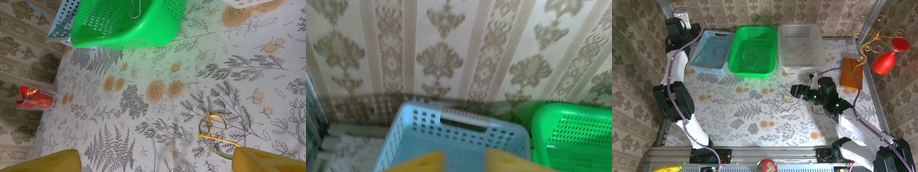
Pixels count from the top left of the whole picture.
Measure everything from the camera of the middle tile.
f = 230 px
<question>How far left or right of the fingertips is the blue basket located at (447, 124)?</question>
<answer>1.0 inches to the left, more or less.</answer>
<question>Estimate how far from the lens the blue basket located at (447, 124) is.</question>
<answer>About 15.3 inches.</answer>
